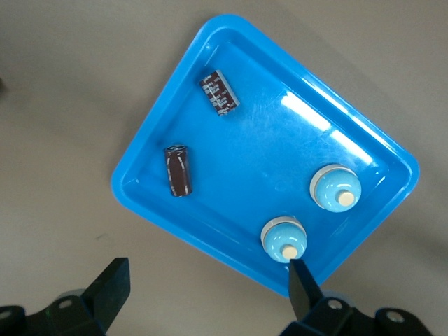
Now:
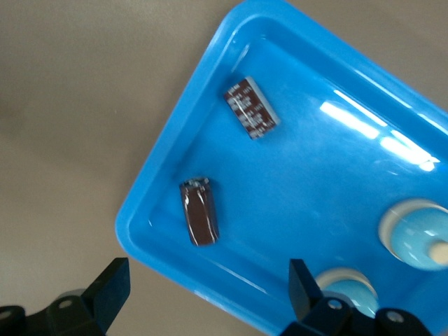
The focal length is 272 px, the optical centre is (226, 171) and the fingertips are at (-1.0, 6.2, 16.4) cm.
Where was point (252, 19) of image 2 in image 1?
[222, 29]
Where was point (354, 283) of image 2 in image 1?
[291, 226]
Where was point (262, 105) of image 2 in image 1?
[227, 91]
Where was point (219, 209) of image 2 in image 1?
[193, 169]
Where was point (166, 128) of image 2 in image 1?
[155, 105]
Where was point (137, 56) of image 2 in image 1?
[132, 48]
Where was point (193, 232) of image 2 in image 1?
[173, 186]
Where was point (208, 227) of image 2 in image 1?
[185, 183]
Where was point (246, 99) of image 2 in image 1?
[216, 86]
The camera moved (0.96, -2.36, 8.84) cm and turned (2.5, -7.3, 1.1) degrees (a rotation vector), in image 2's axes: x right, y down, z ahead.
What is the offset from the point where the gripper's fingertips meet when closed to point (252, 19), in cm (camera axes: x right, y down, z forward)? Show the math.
In image 1: (222, 29)
Lens distortion: small
With the camera's turn undone = (222, 29) rotated by (-2.5, 7.3, -1.1) degrees = (254, 43)
Shift in y = 43 - 19 = 24 px
Pixels from centre = 43 - 171 = -128 px
Depth = (focal length * move down - pixels from centre * move ahead) / shift = (272 * (-2.36) - (-128) * 8.84) / 24 = (-641.92 - (-1131.52)) / 24 = 489.6 / 24 = 20.4 cm
Right of the camera = (x - centre x) * depth / focal length = (252 - 226) * 20.4 / 272 = 1.9 cm
Down from the camera = (y - centre y) * depth / focal length = (19 - 171) * 20.4 / 272 = -11.4 cm
From the fingertips = (right, down, depth) - fingertips = (1.9, -11.4, 20.4) - (-1.0, 6.2, 16.4) = (2.9, -17.6, 4.0) cm
Between the fingers? no
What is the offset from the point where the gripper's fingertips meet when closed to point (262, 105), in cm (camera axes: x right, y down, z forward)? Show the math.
In image 1: (227, 91)
Lens distortion: small
With the camera's turn undone = (227, 91) rotated by (-2.5, 7.3, -1.1) degrees = (260, 103)
Shift in x = 260 - 262 = -2 px, too small to triangulate
Estimated depth ~ 21.8 cm
Right of the camera = (x - centre x) * depth / focal length = (262 - 226) * 21.8 / 272 = 2.9 cm
Down from the camera = (y - centre y) * depth / focal length = (105 - 171) * 21.8 / 272 = -5.3 cm
From the fingertips = (right, down, depth) - fingertips = (2.9, -5.3, 21.8) - (-1.0, 6.2, 16.4) = (3.9, -11.5, 5.4) cm
Between the fingers? no
